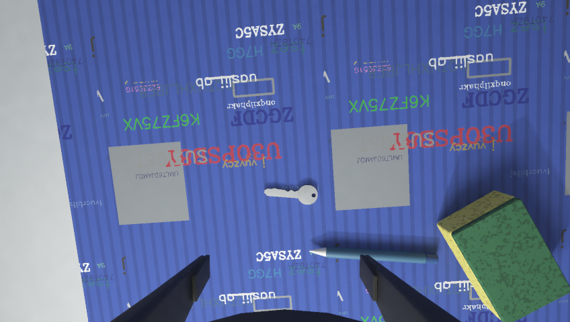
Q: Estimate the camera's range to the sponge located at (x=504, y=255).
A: 271 mm
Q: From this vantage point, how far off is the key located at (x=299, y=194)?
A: 302 mm
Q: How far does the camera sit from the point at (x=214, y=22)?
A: 290 mm
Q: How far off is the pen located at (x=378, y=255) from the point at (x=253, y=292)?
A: 131 mm
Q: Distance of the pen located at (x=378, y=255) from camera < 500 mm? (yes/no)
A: Yes
